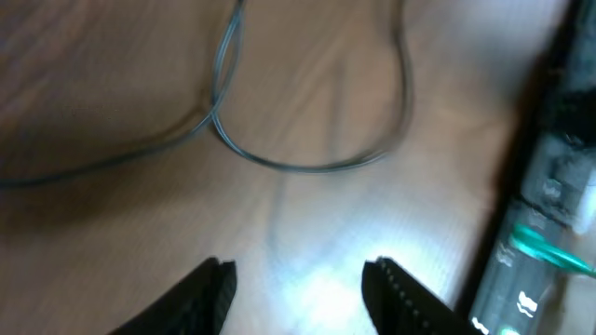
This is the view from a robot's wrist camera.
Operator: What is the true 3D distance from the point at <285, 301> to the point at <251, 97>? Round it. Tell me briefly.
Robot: Around 17 cm, point to point.
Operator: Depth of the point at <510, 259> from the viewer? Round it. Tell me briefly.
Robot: Estimated at 27 cm.
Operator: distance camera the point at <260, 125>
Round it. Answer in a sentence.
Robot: I'd say 25 cm.
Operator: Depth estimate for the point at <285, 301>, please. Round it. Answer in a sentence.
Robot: The depth is 24 cm.
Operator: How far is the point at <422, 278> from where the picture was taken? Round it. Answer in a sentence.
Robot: It's about 27 cm away.
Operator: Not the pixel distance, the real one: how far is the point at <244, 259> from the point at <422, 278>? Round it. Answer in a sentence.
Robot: It comes to 16 cm.
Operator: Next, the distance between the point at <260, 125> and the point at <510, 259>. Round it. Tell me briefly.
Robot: Around 26 cm, point to point.
